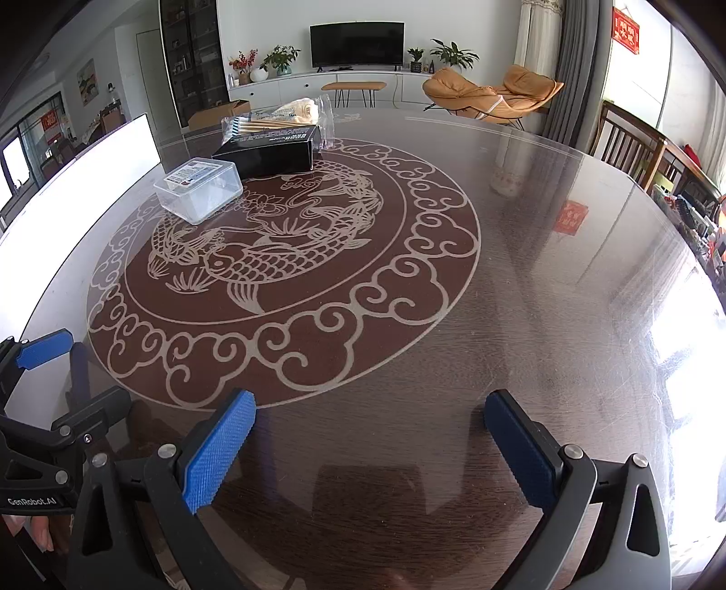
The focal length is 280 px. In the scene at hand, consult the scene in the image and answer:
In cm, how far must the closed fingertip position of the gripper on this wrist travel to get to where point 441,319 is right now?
5.1

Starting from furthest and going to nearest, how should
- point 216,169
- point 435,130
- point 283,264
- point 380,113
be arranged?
point 380,113
point 435,130
point 216,169
point 283,264

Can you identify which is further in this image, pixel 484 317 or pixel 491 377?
pixel 484 317

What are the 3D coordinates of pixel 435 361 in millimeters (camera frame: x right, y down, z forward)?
(32, 24, 129)

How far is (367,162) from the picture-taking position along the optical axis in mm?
256

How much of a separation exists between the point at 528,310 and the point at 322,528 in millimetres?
155

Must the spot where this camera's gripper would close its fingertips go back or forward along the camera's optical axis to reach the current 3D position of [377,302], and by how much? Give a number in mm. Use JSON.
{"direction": "forward", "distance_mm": 20}

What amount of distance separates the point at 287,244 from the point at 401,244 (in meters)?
0.075

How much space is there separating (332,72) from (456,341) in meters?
2.879

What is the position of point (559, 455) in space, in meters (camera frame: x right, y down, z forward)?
(0.058, 0.044, 0.062)

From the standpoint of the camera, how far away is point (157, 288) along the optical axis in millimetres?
159

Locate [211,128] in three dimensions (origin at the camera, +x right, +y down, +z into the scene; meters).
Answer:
(-0.327, -0.382, 0.422)

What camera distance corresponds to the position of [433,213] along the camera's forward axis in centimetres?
19.9

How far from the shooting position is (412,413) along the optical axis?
11.4cm

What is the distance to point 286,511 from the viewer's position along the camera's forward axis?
3.47 inches

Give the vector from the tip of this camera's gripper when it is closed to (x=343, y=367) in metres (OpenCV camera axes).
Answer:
(-0.012, -0.011, -0.002)

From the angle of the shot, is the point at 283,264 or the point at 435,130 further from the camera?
the point at 435,130

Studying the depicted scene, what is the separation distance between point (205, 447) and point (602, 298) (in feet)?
0.804

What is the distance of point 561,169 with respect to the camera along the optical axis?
294 mm

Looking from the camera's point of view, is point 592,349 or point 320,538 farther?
point 592,349

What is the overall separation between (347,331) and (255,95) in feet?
10.481

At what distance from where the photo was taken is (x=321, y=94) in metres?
2.076

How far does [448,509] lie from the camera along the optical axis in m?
0.088

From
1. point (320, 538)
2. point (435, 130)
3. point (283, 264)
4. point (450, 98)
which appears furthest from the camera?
point (450, 98)

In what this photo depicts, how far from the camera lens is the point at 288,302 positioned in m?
0.150

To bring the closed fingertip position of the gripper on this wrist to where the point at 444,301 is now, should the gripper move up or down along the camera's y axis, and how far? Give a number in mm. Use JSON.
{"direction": "up", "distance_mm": 42}
